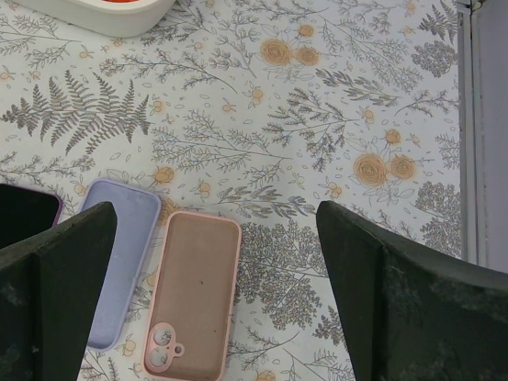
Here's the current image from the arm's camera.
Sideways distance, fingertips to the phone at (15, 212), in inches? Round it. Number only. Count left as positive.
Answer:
8
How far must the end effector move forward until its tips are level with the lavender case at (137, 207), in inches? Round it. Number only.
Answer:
5
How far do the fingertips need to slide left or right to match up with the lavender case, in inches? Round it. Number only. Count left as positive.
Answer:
3
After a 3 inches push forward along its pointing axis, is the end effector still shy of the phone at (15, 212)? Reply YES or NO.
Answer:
YES
